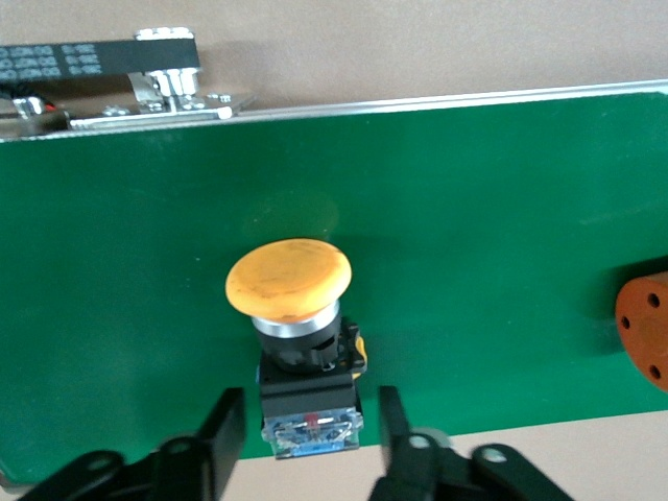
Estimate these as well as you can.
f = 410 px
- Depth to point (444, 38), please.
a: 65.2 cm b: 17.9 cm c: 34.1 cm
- b
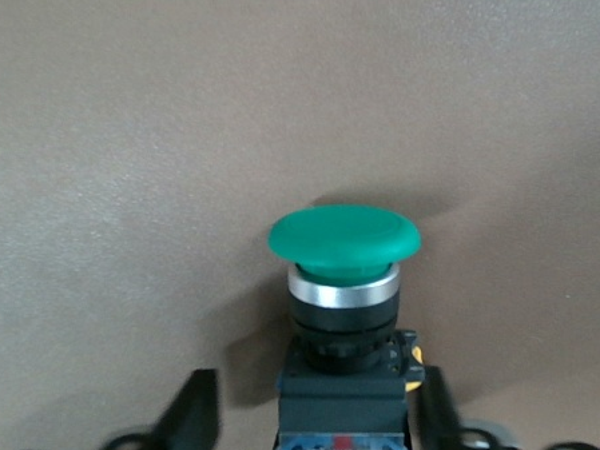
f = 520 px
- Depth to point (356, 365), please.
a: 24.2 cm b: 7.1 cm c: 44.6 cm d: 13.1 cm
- d
